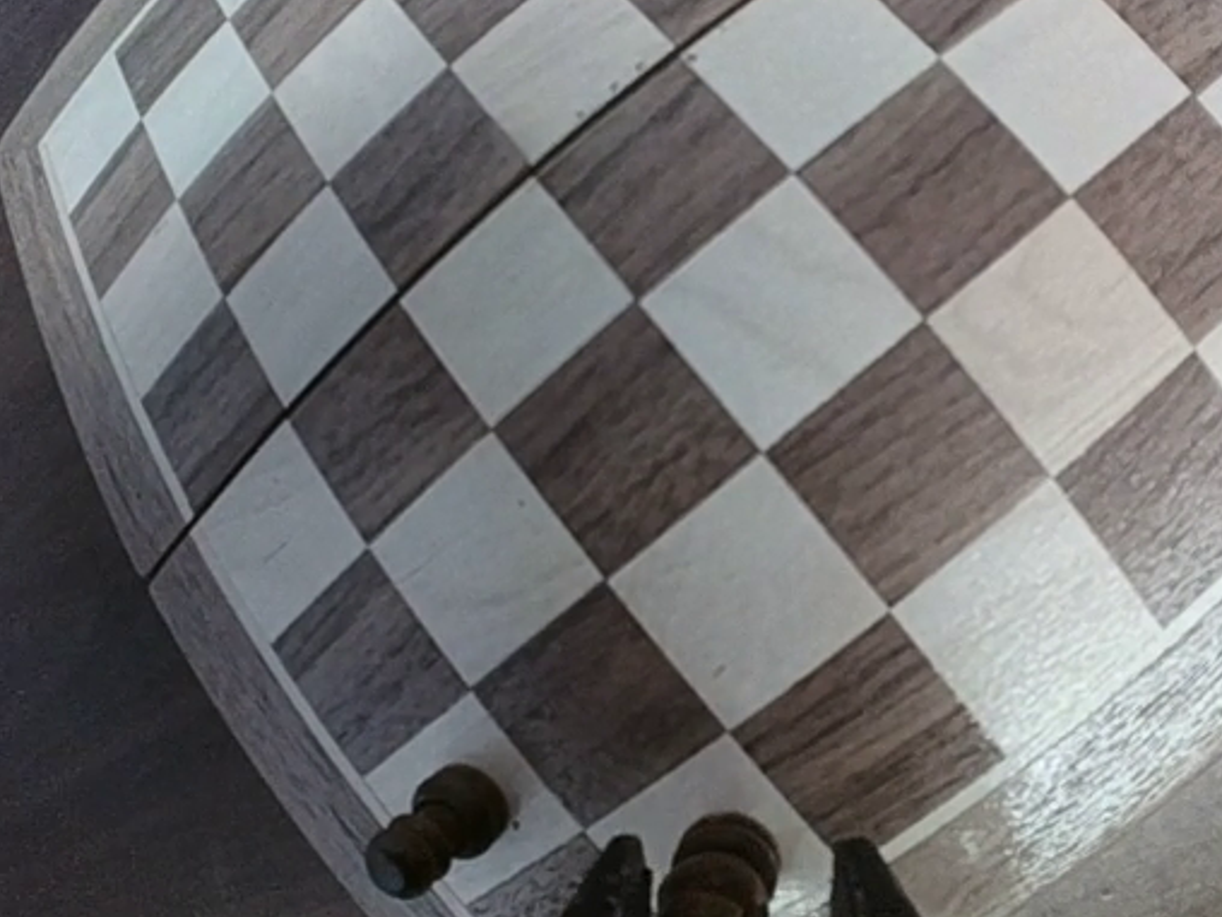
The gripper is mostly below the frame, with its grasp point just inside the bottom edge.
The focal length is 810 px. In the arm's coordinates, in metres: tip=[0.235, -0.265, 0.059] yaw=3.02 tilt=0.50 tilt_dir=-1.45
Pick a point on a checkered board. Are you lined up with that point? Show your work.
Checkered board: at (725, 323)
Where the gripper would land: (746, 859)
Offset right in the image ≈ -0.006 m
Offset up in the image ≈ 0.074 m
Image right, in the arm's axes = (cos(yaw), sin(yaw)) = (cos(3.02), sin(3.02)) = (-0.993, 0.121)
Image up, in the arm's axes = (-sin(yaw), cos(yaw)) = (-0.121, -0.993)
Move = offset right × image right + offset up × image up = -0.006 × (-0.993, 0.121) + 0.074 × (-0.121, -0.993) = (-0.003, -0.074) m
New position = tip + move = (0.235, -0.265) + (-0.003, -0.074) = (0.232, -0.339) m
Distance to move = √((-0.003)² + (-0.074)²) = 0.074 m
Lined up (within 0.02 m)? 0.074 ≥ 0.02, so no
